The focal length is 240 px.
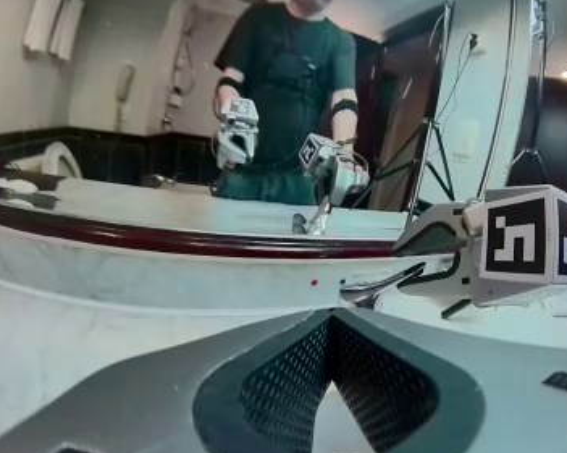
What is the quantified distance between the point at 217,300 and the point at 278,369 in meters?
0.31

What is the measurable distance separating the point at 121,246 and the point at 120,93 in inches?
62.98

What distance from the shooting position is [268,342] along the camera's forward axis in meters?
0.09

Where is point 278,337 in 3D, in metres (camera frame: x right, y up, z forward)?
(-0.003, -0.042, 0.092)

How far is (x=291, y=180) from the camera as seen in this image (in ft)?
3.02

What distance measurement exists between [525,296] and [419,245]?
146mm

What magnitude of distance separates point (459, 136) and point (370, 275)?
0.85m

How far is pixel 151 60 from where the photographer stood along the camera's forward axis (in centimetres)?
131.1

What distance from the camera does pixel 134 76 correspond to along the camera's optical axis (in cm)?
132.1

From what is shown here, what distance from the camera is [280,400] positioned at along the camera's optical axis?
0.08 metres

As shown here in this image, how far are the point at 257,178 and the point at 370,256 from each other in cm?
59.5

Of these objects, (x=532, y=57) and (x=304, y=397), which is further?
(x=532, y=57)

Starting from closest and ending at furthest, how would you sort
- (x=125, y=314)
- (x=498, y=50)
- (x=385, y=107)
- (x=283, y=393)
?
(x=283, y=393) → (x=125, y=314) → (x=498, y=50) → (x=385, y=107)

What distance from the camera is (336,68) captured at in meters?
0.77

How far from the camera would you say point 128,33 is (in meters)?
1.18

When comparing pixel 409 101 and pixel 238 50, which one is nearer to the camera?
pixel 238 50

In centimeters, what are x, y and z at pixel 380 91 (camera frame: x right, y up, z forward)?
(83.8, 119.3, 181.8)

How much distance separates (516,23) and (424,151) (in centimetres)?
76.0

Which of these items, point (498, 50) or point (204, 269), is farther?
point (498, 50)

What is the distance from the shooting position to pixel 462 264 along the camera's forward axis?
0.19 metres

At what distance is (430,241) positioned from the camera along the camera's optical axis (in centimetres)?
25.4

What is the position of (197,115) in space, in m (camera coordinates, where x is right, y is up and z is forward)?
(-0.791, 0.955, 2.010)

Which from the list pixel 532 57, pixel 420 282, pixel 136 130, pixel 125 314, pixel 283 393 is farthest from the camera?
pixel 136 130
